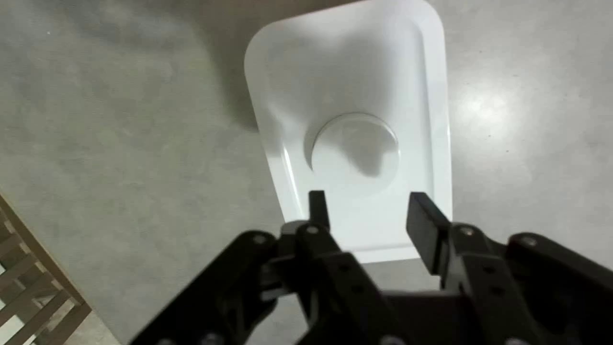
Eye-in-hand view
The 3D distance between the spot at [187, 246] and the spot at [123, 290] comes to 15 centimetres.
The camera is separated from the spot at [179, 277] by 51 centimetres.
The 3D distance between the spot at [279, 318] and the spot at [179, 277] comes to 16 centimetres.
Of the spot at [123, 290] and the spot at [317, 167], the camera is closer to the spot at [317, 167].
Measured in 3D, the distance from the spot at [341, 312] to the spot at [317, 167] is 14 centimetres.
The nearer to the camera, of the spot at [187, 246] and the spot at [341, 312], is the spot at [341, 312].
